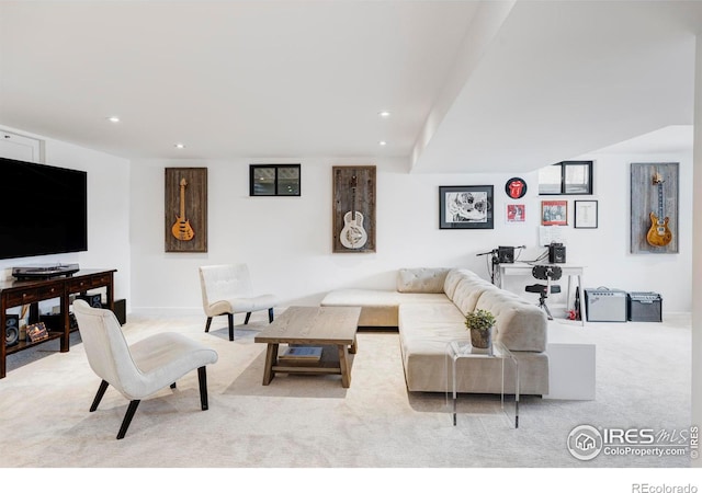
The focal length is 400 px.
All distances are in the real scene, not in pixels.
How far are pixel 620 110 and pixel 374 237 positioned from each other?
3448mm

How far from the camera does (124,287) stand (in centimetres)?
586

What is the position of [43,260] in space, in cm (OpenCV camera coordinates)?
(-346, 15, 450)

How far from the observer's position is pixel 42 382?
323cm

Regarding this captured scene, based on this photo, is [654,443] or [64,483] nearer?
[64,483]

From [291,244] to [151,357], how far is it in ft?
10.7

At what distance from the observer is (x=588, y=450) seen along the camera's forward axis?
225 centimetres

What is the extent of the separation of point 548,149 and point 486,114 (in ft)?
5.14

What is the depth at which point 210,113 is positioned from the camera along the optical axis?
3.67 metres

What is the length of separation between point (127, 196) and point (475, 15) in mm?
5556

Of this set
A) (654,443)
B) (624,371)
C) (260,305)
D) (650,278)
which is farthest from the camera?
(650,278)

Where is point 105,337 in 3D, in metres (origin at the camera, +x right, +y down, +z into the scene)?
(-1.40, 0.52, 2.29)

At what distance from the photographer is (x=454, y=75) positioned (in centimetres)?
252

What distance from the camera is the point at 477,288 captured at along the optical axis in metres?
3.84

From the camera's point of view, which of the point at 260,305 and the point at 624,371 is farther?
the point at 260,305

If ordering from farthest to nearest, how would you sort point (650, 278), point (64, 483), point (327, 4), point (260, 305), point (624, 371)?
point (650, 278) → point (260, 305) → point (624, 371) → point (327, 4) → point (64, 483)

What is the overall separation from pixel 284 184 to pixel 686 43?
4777 mm

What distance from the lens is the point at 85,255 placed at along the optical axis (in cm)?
506

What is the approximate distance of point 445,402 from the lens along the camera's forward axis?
2850 millimetres

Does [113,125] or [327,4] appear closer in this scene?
[327,4]

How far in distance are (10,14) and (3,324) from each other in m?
2.48

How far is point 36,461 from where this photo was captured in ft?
6.98

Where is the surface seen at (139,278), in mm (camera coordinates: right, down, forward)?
(-3154, 483, 5980)
